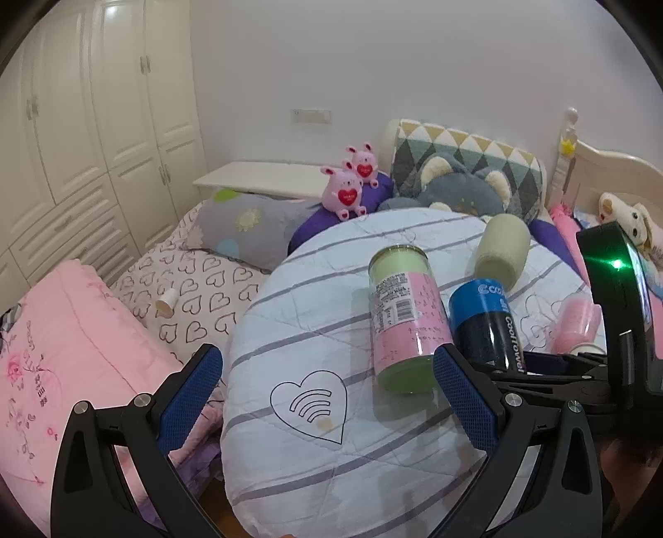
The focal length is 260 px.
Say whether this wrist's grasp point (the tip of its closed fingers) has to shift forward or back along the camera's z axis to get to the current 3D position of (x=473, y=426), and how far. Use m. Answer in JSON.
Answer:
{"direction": "back", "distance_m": 0.064}

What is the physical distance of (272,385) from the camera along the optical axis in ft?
0.67

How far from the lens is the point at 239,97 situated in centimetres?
126.5

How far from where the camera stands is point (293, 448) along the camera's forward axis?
16.2 cm

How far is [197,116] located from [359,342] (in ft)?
6.54

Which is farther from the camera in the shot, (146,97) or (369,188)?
(146,97)

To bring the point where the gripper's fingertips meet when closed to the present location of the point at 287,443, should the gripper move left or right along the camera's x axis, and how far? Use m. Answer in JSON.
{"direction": "left", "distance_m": 0.029}

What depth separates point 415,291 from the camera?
0.667 feet

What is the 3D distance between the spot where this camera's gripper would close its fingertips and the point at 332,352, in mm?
107

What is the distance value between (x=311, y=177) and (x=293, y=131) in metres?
0.35

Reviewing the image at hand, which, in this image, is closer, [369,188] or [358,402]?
[358,402]

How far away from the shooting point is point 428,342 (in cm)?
16.6

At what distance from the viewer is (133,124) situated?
3.419 ft

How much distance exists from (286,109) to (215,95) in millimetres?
601

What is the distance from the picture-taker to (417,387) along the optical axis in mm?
182

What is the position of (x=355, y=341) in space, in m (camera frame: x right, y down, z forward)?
(0.029, 0.067, 0.239)

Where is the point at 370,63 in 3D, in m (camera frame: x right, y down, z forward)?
(0.210, -0.978, 0.892)

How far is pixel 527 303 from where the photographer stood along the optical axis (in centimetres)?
26.2

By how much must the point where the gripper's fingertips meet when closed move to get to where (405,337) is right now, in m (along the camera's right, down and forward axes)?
(0.057, 0.012, 0.042)

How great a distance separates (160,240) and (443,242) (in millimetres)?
1833

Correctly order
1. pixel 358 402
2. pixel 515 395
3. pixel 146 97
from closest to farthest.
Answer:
pixel 515 395 < pixel 358 402 < pixel 146 97

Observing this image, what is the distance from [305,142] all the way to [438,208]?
876 millimetres

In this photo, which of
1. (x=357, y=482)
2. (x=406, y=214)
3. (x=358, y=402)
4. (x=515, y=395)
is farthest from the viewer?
(x=406, y=214)

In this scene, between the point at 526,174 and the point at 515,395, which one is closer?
the point at 515,395

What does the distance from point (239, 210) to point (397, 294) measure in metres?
0.99

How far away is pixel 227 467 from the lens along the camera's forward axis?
0.527ft

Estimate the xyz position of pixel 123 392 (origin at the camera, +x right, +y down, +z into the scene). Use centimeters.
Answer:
(-42.0, 25.1, 36.0)
